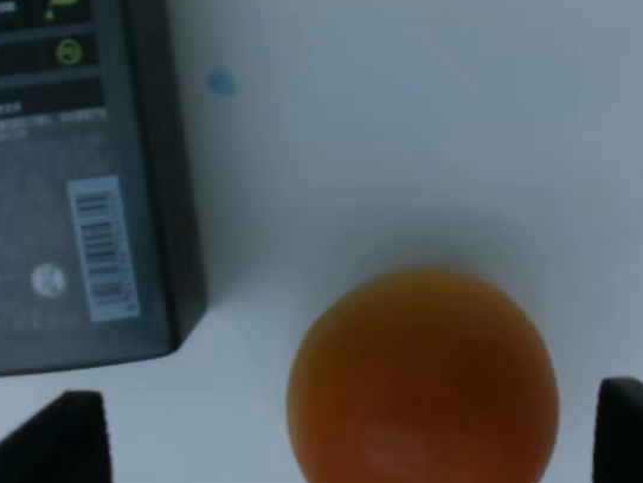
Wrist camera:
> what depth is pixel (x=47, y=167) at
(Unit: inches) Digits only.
6.2
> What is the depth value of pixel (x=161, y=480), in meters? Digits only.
0.209
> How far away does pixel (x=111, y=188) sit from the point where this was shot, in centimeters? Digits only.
15.9
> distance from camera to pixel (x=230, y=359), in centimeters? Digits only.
20.2
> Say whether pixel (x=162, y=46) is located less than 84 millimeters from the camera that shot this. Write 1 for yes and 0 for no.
0
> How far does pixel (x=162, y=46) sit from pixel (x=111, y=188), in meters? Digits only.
0.042
